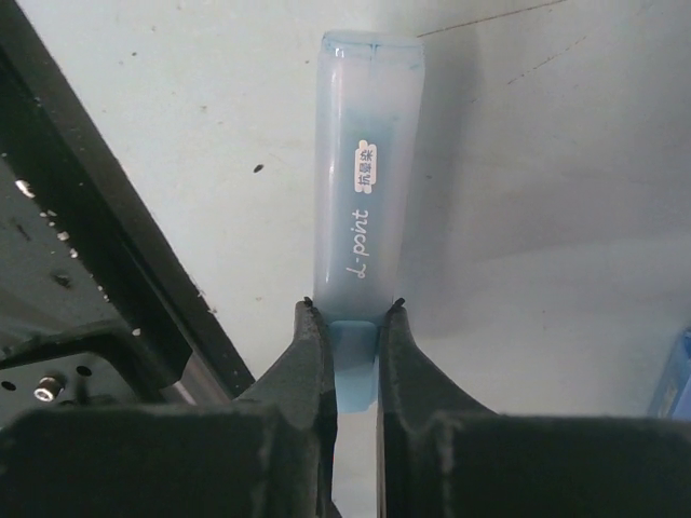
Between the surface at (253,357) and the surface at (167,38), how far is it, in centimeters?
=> The vector from the surface at (167,38) to the surface at (253,357) has a length of 12.4 centimeters.
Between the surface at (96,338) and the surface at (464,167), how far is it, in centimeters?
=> The vector from the surface at (464,167) to the surface at (96,338) has a length of 16.1 centimeters.
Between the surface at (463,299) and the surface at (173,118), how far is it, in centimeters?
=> The vector from the surface at (173,118) to the surface at (463,299) has a length of 11.5 centimeters.
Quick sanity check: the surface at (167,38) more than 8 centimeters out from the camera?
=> Yes.
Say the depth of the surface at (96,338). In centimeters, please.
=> The depth of the surface at (96,338) is 19.6 centimeters.
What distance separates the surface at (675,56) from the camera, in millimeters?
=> Relative to the camera, the surface at (675,56) sits at a depth of 119 millimeters.
